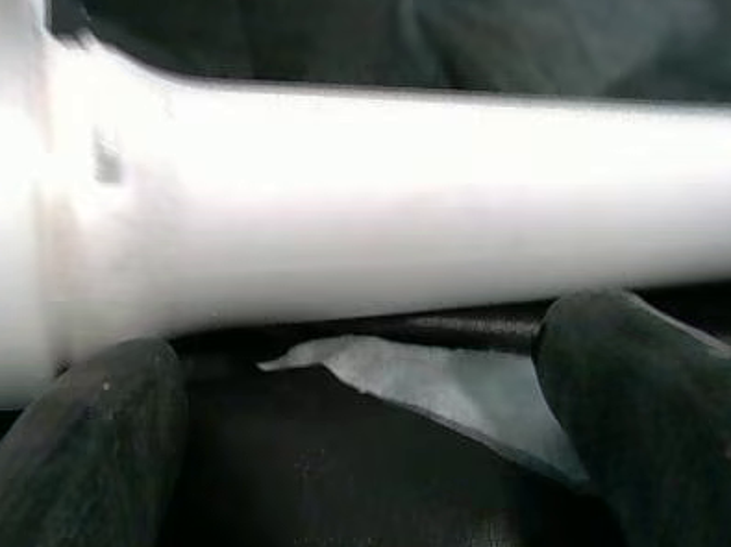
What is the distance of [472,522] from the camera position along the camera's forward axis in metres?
0.09

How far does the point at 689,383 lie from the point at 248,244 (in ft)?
0.17

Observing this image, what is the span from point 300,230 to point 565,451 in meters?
0.05

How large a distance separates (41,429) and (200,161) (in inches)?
1.45

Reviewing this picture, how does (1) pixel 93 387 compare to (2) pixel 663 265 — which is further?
(2) pixel 663 265

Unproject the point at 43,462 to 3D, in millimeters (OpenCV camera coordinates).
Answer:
(-28, 16, 62)

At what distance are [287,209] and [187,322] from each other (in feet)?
0.07

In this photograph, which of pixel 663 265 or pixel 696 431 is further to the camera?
pixel 663 265

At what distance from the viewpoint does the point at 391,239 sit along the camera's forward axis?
3.99 inches

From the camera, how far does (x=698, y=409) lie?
71 millimetres

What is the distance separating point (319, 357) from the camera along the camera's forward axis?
110 millimetres

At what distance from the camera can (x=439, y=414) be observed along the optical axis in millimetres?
110

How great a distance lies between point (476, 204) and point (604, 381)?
30 millimetres

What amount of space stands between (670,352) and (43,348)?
67mm

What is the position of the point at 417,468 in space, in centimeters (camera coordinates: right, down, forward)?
(0.7, 2.6, 9.9)

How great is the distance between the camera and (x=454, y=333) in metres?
0.12

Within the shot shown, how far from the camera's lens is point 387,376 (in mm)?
112

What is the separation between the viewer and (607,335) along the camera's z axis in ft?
0.29

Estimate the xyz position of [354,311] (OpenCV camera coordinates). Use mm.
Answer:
(-2, 6, 109)

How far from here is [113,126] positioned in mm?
82
